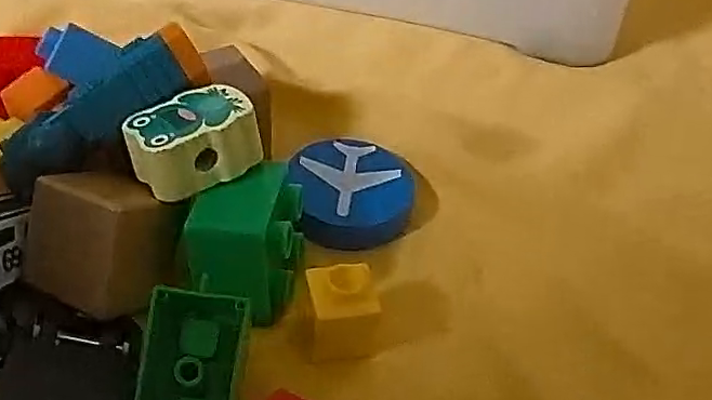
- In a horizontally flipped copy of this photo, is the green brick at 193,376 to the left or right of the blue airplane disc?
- right
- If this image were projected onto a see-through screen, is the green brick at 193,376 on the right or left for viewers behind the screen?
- right
